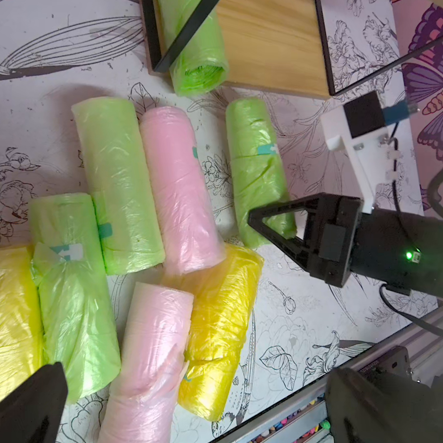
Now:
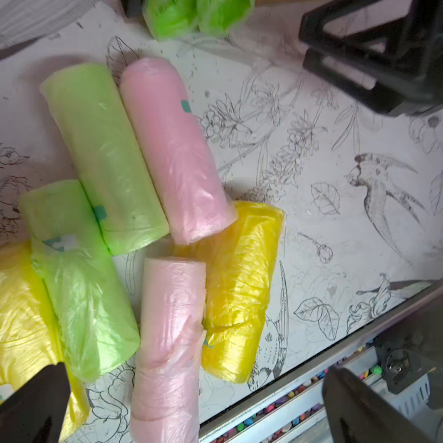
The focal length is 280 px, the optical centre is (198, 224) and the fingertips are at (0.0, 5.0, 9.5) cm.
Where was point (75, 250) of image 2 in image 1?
[80, 261]
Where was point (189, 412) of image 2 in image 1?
out of view
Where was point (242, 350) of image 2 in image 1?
[218, 386]
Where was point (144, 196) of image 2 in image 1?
[149, 223]
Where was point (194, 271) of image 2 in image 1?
[184, 300]
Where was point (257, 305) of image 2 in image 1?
[236, 342]
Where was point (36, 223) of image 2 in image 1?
[47, 228]
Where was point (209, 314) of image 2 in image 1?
[190, 346]
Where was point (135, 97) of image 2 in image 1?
[153, 135]
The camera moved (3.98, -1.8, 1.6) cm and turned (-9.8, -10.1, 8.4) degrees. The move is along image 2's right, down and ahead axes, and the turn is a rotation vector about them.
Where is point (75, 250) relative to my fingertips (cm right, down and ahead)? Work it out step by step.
Same point in image 1: (80, 261)
Lens distortion: small
Corrected for the turn = (80, 261) rotated by (9.8, 10.1, -8.4) degrees = (138, 224)
Parallax in x = 138 - 75 = 63 px
Pixels from centre = 138 - 198 = -60 px
Depth = (focal length * move right - pixels from centre * move ahead) / parallax = (280 * 3.98 - (-60) * 1.6) / 63 = (1114.4 - (-96)) / 63 = 1210.4 / 63 = 19.2 cm
Right of the camera = (x - centre x) * depth / focal length = (75 - 198) * 19.2 / 280 = -8.4 cm
Down from the camera = (y - centre y) * depth / focal length = (250 - 224) * 19.2 / 280 = 1.8 cm
Offset = (right, down, depth) - fingertips = (-8.4, 1.8, 19.2) - (0.0, 5.0, 9.5) = (-8.4, -3.2, 9.7) cm
Would the fingertips close on that exact spot? no
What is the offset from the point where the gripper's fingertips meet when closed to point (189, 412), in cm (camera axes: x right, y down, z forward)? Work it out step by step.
Same point in image 1: out of view, so can't triangulate
Estimated depth: about 21.8 cm
Right of the camera: about -0.7 cm
Down from the camera: about 13.7 cm
Offset = (right, down, depth) - fingertips = (-0.7, 13.7, 21.8) - (0.0, 5.0, 9.5) = (-0.7, 8.7, 12.3) cm
Would the fingertips close on that exact spot? no
